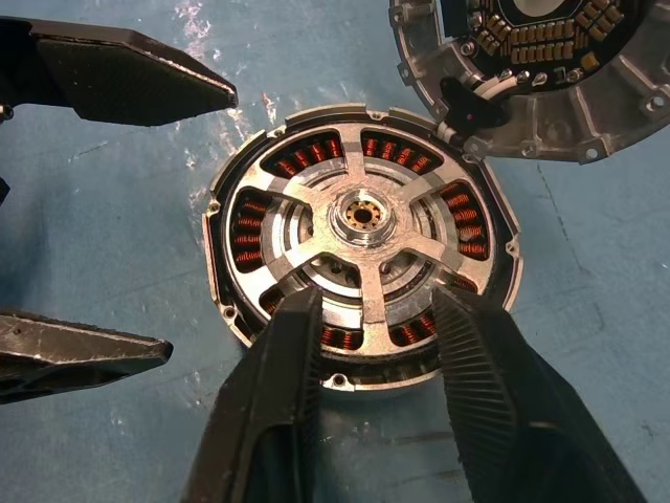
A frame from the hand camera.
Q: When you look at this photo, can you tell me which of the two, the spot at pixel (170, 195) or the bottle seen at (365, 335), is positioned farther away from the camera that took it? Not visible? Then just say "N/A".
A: N/A
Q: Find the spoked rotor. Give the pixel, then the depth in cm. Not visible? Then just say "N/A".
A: (362, 276), 11.8 centimeters
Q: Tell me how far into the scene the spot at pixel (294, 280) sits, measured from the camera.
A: In camera coordinates, the spot at pixel (294, 280) has a depth of 12.2 centimeters.
